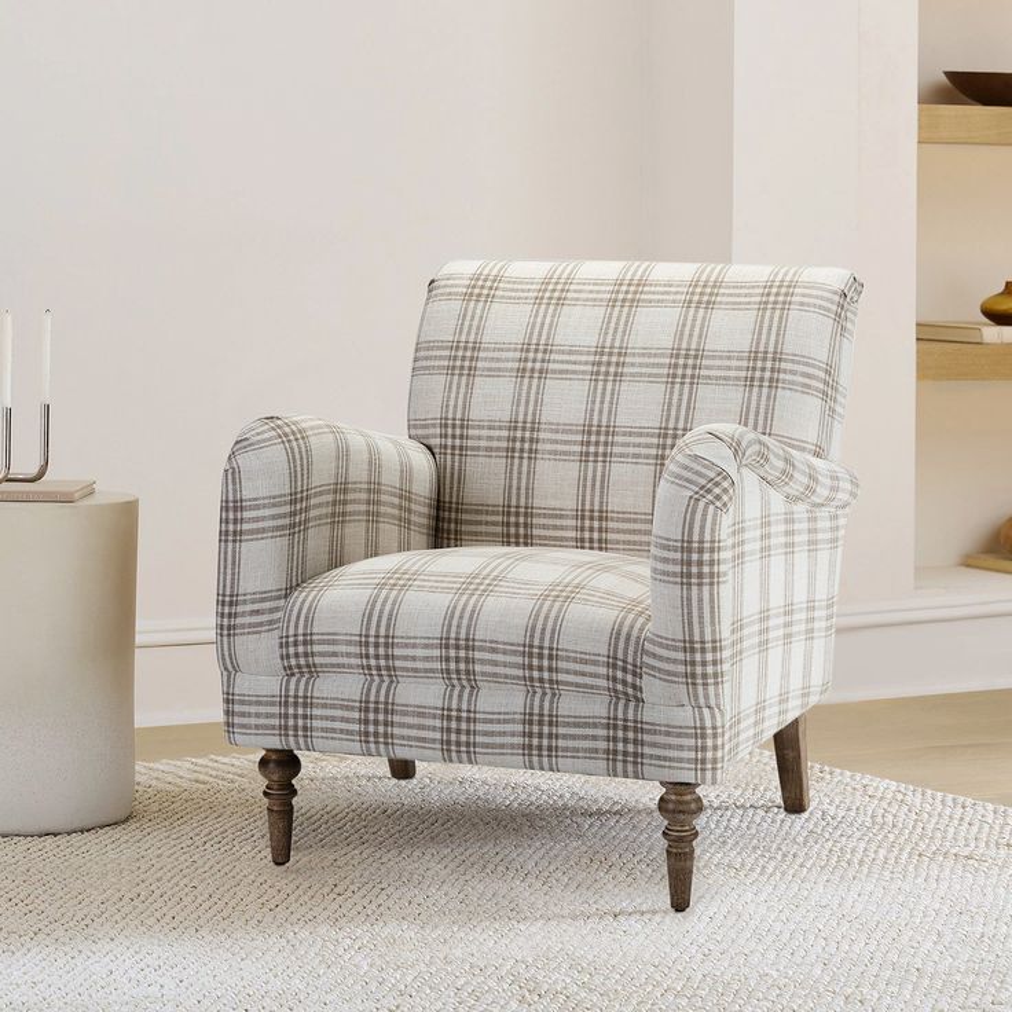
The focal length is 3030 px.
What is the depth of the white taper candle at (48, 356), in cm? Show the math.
Edge pixels: (48, 310), (45, 403)
Actual span ≈ 13.1 cm
Span in pixels = √((48 − 45)² + (403 − 310)²) = 93 px
Depth = focal length × actual span ÷ span in pixels = 3030 × 13.1 ÷ 93 = 426.8 cm
